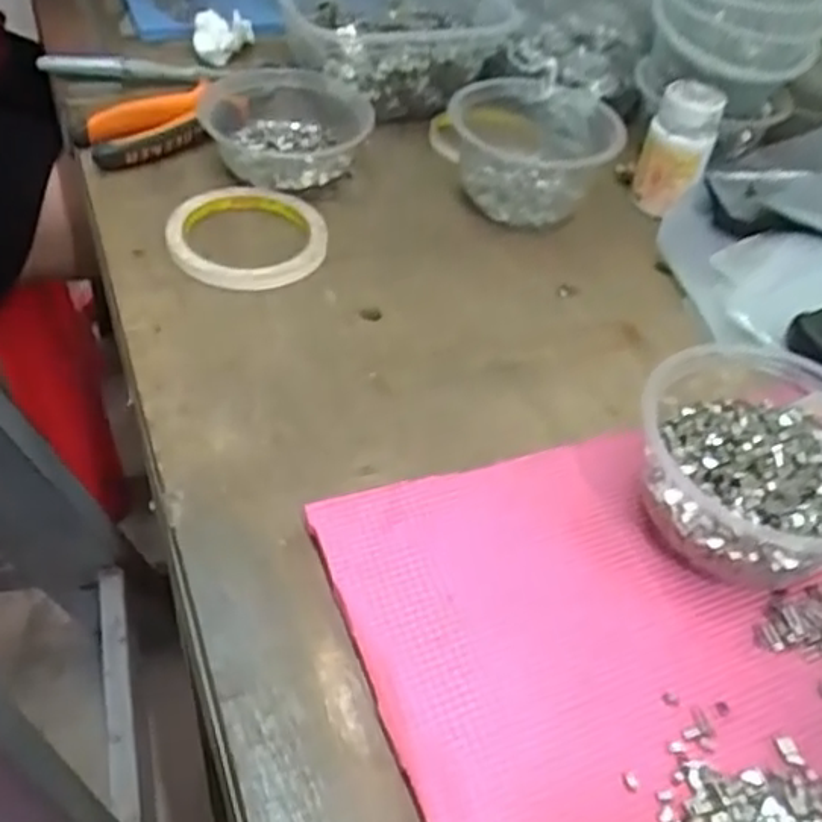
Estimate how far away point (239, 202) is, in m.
0.539
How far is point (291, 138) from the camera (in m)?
0.586
